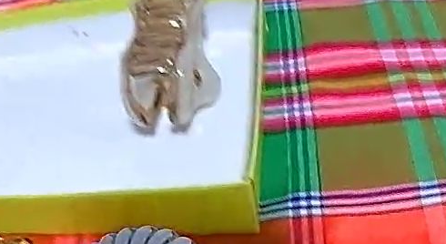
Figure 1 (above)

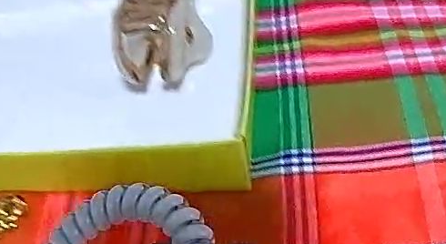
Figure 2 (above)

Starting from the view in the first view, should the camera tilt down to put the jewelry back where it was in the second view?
yes
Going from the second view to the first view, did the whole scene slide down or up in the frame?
down
